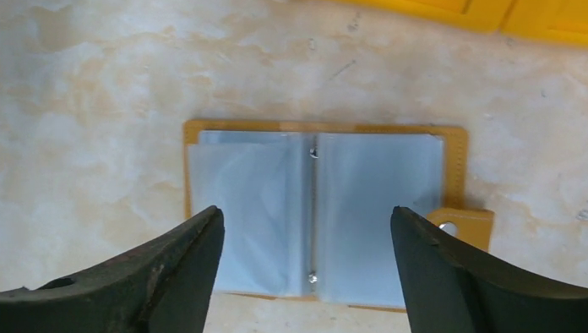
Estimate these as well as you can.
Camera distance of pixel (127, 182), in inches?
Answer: 9.5 in
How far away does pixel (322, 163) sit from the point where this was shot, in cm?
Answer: 20.5 cm
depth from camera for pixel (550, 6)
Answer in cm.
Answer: 13.1 cm
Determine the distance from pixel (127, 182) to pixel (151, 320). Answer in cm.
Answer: 17.4 cm
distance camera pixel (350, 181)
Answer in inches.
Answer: 8.0 in
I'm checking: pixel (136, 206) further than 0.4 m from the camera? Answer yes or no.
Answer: no
